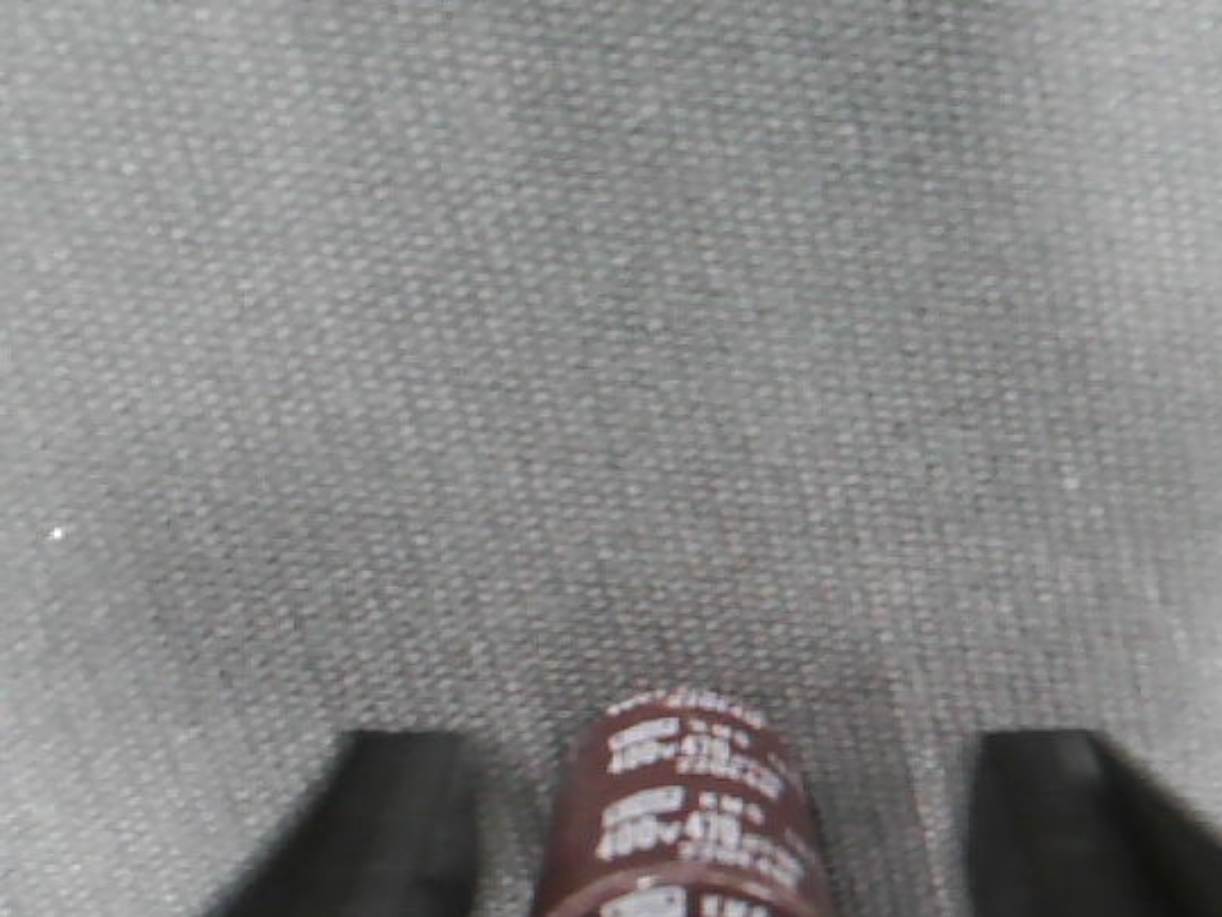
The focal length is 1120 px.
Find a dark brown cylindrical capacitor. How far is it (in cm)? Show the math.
Position in the image: (682, 886)
Endpoints: (537, 888), (827, 888)
Size in pixels = 827 - 537 = 290 px
True size: about 2.5 cm
Distance = focal length * true size / size in pixels = 1120 * 2.5 / 290 = 9.7 cm
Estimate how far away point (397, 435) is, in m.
0.128
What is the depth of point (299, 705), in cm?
13.5
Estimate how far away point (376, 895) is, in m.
0.087
